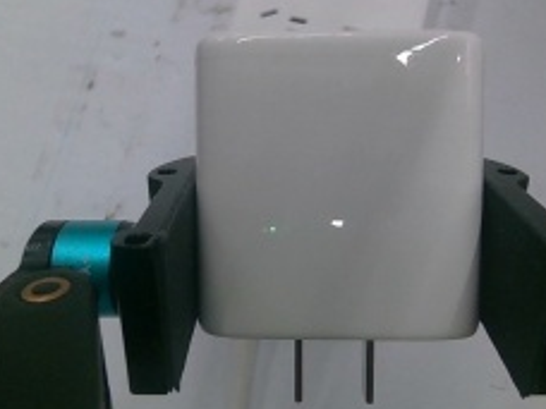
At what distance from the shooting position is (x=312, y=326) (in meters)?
0.092

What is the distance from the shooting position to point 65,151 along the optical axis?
0.884 feet

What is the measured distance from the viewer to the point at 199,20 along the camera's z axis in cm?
27.3

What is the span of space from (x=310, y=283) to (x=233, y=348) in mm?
160

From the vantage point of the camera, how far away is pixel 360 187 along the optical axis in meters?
0.087

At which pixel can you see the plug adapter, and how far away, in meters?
(336, 185), 0.087 meters

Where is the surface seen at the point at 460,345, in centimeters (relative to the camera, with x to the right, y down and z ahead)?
(8.2, 6.2, 22.6)

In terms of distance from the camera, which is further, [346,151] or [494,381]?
[494,381]

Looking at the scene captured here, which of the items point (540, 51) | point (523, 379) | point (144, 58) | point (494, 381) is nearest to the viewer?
point (523, 379)

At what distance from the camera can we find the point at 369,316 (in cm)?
9.1

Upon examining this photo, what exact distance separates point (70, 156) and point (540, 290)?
243 millimetres

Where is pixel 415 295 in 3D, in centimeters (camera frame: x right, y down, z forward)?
(2.5, 1.6, 8.9)

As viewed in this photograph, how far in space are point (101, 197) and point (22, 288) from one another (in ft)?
0.642

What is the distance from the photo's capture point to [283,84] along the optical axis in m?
0.086

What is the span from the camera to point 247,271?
9.1cm

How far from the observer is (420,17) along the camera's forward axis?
227 millimetres

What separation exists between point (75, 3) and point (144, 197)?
4.74 inches

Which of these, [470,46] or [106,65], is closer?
[470,46]
